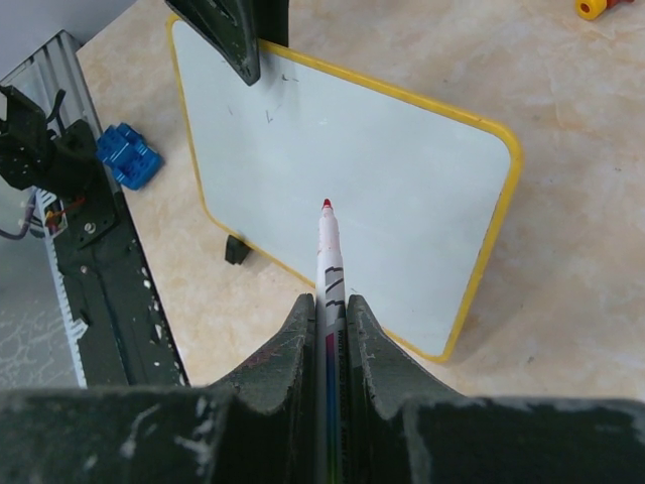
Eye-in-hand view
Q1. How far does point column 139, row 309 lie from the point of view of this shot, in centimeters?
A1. 51.7 centimeters

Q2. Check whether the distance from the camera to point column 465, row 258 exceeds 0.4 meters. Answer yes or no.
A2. No

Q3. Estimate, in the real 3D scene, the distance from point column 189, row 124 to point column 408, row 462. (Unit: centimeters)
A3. 41.9 centimeters

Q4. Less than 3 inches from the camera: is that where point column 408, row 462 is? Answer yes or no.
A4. Yes

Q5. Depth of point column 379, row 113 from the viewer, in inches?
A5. 10.3 inches

